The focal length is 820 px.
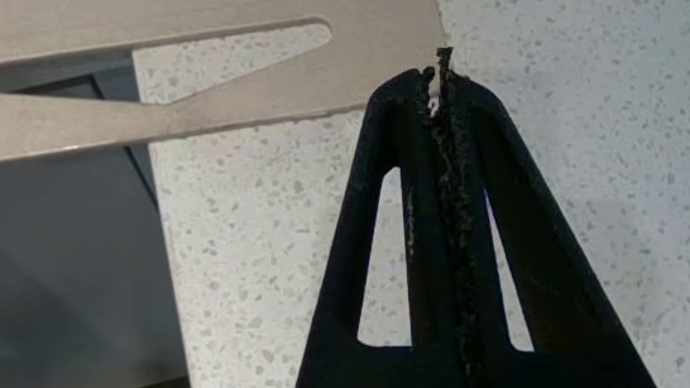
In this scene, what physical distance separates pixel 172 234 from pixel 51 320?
0.46 m

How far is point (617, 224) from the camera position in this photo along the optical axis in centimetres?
32.1

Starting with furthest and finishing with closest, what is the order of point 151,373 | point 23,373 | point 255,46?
point 151,373, point 23,373, point 255,46

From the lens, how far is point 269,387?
29.4cm

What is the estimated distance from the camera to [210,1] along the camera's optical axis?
35.7 cm

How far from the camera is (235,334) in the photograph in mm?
302

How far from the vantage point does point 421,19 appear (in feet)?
1.16

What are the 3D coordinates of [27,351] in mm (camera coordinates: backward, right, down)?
(-795, -305, 150)

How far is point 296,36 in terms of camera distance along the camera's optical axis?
35.2 centimetres

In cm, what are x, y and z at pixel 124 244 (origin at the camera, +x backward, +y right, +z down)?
(-61.2, -16.5, 3.7)

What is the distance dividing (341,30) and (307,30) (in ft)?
0.05

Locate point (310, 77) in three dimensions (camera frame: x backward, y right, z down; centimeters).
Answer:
(-34.3, -1.5, -5.0)

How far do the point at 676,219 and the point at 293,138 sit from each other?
15.7 cm

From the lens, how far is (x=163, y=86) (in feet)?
1.13

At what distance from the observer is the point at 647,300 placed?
1.013 ft

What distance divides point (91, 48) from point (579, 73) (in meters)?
0.21

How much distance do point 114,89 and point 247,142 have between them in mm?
67

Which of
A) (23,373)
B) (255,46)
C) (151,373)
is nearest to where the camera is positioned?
(255,46)

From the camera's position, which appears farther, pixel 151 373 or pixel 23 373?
pixel 151 373

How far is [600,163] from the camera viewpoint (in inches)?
13.06

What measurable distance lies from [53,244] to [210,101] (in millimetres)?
299
